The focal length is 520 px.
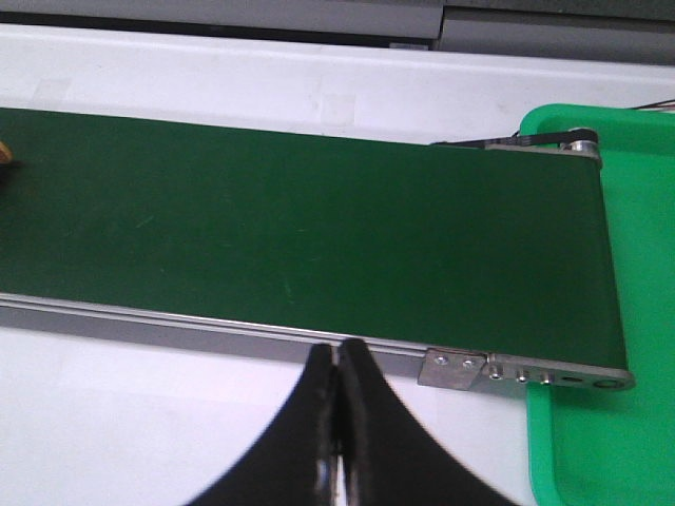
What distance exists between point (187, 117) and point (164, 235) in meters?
0.181

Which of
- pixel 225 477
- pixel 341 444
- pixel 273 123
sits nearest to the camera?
pixel 225 477

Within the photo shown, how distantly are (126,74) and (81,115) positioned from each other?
138 millimetres

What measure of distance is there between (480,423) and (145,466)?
0.718ft

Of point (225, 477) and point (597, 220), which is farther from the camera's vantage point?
point (597, 220)

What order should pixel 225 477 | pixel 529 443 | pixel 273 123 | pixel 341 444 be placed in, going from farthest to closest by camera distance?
pixel 273 123 > pixel 529 443 > pixel 341 444 > pixel 225 477

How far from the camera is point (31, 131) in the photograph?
15.13 inches

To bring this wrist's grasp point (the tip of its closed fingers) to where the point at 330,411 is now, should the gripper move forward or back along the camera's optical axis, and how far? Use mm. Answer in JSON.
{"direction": "back", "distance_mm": 31}

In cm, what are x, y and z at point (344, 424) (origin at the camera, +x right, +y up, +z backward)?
(0.2, -3.2, -9.2)

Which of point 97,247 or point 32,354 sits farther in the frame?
point 32,354

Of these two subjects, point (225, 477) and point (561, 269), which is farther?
point (561, 269)

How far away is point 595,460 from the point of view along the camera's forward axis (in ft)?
1.078

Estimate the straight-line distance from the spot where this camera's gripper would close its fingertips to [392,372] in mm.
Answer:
255

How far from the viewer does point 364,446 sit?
7.4 centimetres

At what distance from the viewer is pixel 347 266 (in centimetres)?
32.5

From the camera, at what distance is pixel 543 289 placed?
31.4cm

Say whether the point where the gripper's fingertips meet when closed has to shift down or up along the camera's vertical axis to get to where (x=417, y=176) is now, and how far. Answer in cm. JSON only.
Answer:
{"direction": "up", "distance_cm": 7.6}

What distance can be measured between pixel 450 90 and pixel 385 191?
19.2 centimetres

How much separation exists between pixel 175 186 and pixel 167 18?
0.263m

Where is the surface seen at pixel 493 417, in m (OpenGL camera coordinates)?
(0.105, -0.117, -0.346)

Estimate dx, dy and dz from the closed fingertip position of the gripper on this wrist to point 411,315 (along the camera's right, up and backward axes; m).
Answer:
(0.043, -0.012, -0.191)

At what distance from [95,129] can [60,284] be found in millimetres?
125

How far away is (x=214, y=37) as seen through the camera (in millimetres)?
536

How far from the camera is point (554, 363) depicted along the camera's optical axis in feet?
0.956

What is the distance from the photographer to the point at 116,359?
37.0cm

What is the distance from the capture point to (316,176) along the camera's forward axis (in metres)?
0.359

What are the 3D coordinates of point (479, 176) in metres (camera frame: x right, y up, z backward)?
(0.099, 0.044, -0.356)
